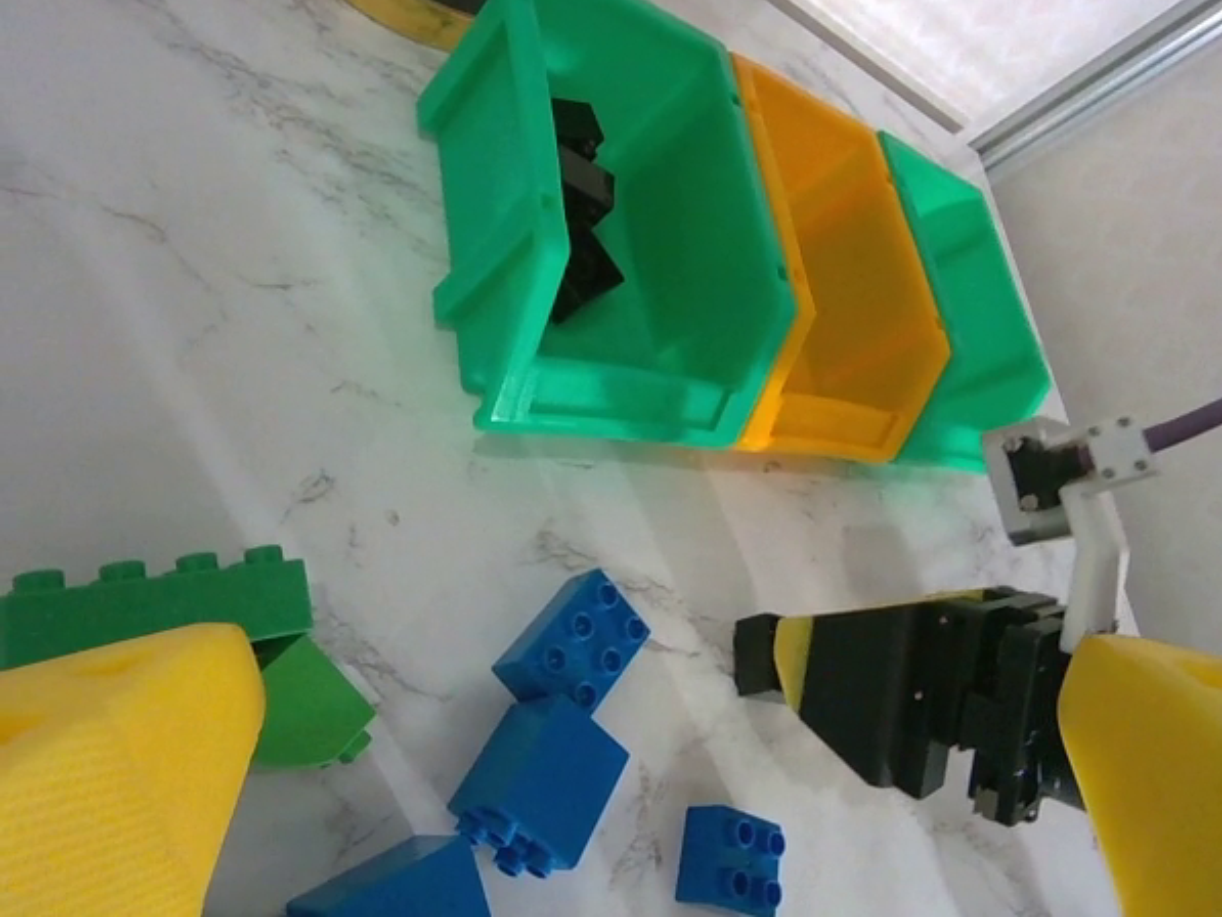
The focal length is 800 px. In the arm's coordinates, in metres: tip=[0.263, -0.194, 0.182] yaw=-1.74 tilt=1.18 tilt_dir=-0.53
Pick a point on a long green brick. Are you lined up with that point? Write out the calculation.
Long green brick: at (52, 619)
Going straight down, the gripper lands at: (273, 766)
Offset right in the picture ≈ -0.053 m
Offset up in the picture ≈ 0.024 m
Picture right, in the arm's axes = (cos(yaw), sin(yaw)) = (cos(-1.74), sin(-1.74)) = (-0.168, -0.986)
Picture up, in the arm's axes = (-sin(yaw), cos(yaw)) = (0.986, -0.168)
Move = offset right × picture right + offset up × picture up = -0.053 × (-0.168, -0.986) + 0.024 × (0.986, -0.168) = (0.033, 0.048) m
New position = tip + move = (0.263, -0.194) + (0.033, 0.048) = (0.296, -0.146) m
Distance to move = √(0.033² + 0.048²) = 0.058 m
Lined up (within 0.02 m)? 0.058 ≥ 0.02, so no
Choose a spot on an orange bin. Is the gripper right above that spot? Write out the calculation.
Orange bin: at (862, 359)
Going straight down, the gripper lands at: (273, 766)
Offset right in the picture ≈ 0.247 m
Offset up in the picture ≈ 0.223 m
Picture right, in the arm's axes = (cos(yaw), sin(yaw)) = (cos(-1.74), sin(-1.74)) = (-0.168, -0.986)
Picture up, in the arm's axes = (-sin(yaw), cos(yaw)) = (0.986, -0.168)
Move = offset right × picture right + offset up × picture up = 0.247 × (-0.168, -0.986) + 0.223 × (0.986, -0.168) = (0.178, -0.281) m
New position = tip + move = (0.263, -0.194) + (0.178, -0.281) = (0.441, -0.475) m
Distance to move = √(0.178² + (-0.281)²) = 0.333 m
Lined up (within 0.02 m)? 0.333 ≥ 0.02, so no
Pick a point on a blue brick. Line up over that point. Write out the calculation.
Blue brick: at (539, 784)
Going straight down, the gripper lands at: (273, 766)
Offset right in the picture ≈ 0.074 m
Offset up in the picture ≈ 0.001 m
Picture right, in the arm's axes = (cos(yaw), sin(yaw)) = (cos(-1.74), sin(-1.74)) = (-0.168, -0.986)
Picture up, in the arm's axes = (-sin(yaw), cos(yaw)) = (0.986, -0.168)
Move = offset right × picture right + offset up × picture up = 0.074 × (-0.168, -0.986) + 0.001 × (0.986, -0.168) = (-0.011, -0.073) m
New position = tip + move = (0.263, -0.194) + (-0.011, -0.073) = (0.252, -0.267) m
Distance to move = √((-0.011)² + (-0.073)²) = 0.074 m
Lined up before moving (within 0.02 m)? 0.074 ≥ 0.02, so no
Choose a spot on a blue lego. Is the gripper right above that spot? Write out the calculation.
Blue lego: at (733, 850)
Going straight down, the gripper lands at: (273, 766)
Offset right in the picture ≈ 0.163 m
Offset up in the picture ≈ -0.012 m
Picture right, in the arm's axes = (cos(yaw), sin(yaw)) = (cos(-1.74), sin(-1.74)) = (-0.168, -0.986)
Picture up, in the arm's axes = (-sin(yaw), cos(yaw)) = (0.986, -0.168)
Move = offset right × picture right + offset up × picture up = 0.163 × (-0.168, -0.986) + (-0.012) × (0.986, -0.168) = (-0.039, -0.159) m
New position = tip + move = (0.263, -0.194) + (-0.039, -0.159) = (0.224, -0.353) m
Distance to move = √((-0.039)² + (-0.159)²) = 0.164 m
Lined up (within 0.02 m)? 0.164 ≥ 0.02, so no
